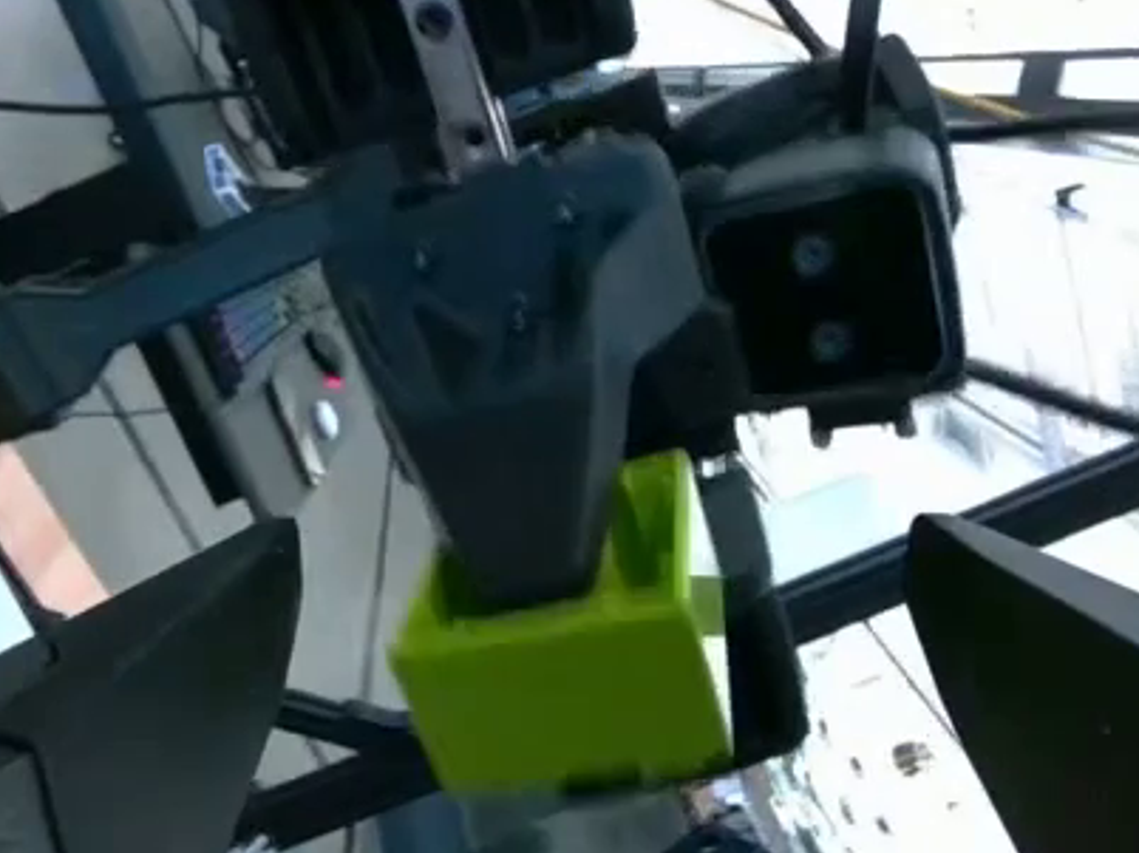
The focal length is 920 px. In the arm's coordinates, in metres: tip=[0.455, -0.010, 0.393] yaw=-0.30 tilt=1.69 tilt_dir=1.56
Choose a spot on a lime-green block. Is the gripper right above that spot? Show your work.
Lime-green block: pixel (568, 692)
Where the gripper would land: (614, 551)
Offset right in the picture: about 0.009 m, ignoring height (the point only appears left of the landing spot because of the viewpoint)
Offset up in the picture: about -0.013 m
Picture right, in the arm's axes = (cos(yaw), sin(yaw)) = (cos(-0.30), sin(-0.30)) = (0.955, -0.296)
Picture up, in the arm's axes = (-sin(yaw), cos(yaw)) = (0.296, 0.955)
Move = offset right * picture right + offset up * picture up = 0.009 * (0.955, -0.296) + (-0.013) * (0.296, 0.955) = (0.005, -0.015) m
Target = tip + move = (0.455, -0.010) + (0.005, -0.015) = (0.460, -0.025) m
Length of the move = sqrt(0.005^2 + (-0.015)^2) = 0.016 m
Lined up (within 0.02 m)? 0.016 < 0.02, so yes
